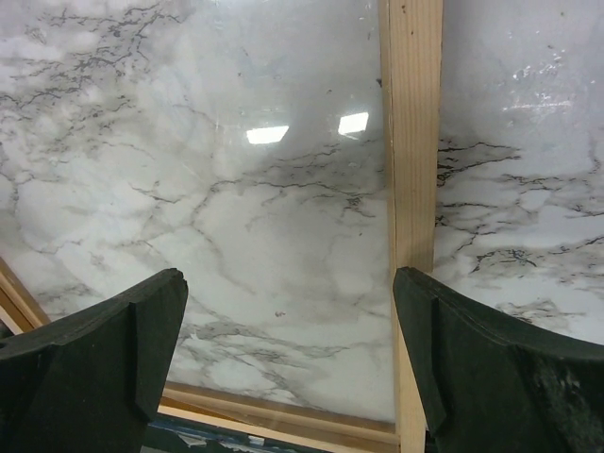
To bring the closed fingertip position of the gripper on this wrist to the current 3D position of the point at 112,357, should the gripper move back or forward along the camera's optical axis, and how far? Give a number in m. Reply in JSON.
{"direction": "back", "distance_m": 0.056}

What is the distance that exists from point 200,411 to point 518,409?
0.968ft

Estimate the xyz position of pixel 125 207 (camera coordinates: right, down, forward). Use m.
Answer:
(-0.103, -0.012, 0.212)

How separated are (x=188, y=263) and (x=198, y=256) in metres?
0.01

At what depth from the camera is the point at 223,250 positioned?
0.21 metres

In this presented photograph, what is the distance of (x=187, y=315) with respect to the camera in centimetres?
25.9

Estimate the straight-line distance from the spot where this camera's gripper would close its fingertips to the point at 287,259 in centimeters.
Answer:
5.2

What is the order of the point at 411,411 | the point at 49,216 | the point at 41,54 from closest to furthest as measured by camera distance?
the point at 41,54 → the point at 411,411 → the point at 49,216

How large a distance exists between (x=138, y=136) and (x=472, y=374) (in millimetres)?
173

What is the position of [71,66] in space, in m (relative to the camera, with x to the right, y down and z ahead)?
(-0.107, -0.074, 0.168)

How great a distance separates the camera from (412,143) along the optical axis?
129 mm

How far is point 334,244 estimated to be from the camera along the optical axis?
0.19 m

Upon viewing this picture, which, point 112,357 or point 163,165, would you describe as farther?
point 163,165

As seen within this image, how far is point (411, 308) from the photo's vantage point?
0.13m

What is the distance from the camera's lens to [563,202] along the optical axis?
0.468 feet

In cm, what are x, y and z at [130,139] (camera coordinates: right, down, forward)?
(-8.6, -4.4, 18.3)

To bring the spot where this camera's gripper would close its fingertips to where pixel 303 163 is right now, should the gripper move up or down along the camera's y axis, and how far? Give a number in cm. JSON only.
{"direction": "up", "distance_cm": 4.8}

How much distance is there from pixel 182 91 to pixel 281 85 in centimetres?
4.6

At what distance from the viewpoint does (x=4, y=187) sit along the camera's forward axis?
23.3 cm

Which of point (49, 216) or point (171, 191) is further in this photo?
point (49, 216)

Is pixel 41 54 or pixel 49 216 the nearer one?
pixel 41 54

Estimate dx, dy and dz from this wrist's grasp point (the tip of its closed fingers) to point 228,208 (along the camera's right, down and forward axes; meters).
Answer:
(-0.033, -0.030, 0.042)

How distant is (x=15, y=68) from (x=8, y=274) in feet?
0.61

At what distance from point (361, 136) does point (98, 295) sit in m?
0.24

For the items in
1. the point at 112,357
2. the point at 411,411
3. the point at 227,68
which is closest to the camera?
the point at 112,357

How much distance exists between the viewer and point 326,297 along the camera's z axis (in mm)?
209

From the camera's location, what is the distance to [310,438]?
277mm
